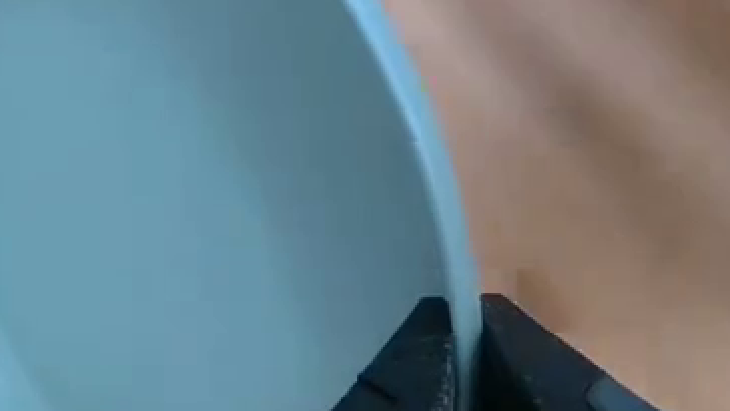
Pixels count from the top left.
Quick one: the point at (616, 265) or the point at (87, 155), which is farther out from the camera? the point at (616, 265)
Is the distance from the camera to the point at (119, 305) smaller than the distance from the camera to the point at (442, 183)? no
The point at (119, 305) from the point at (243, 219), distance? approx. 5.1 cm
Estimate how far from the lens the point at (243, 219) is. approx. 14.5 cm
Straight-line distance, the point at (468, 381) to the point at (442, 183)? approx. 2.9 cm
How long would a straight line from the point at (616, 265) to the point at (87, 155) be? approx. 20.2 cm
Which sits in front relative to the camera, the point at (382, 407) or the point at (468, 381)? the point at (382, 407)
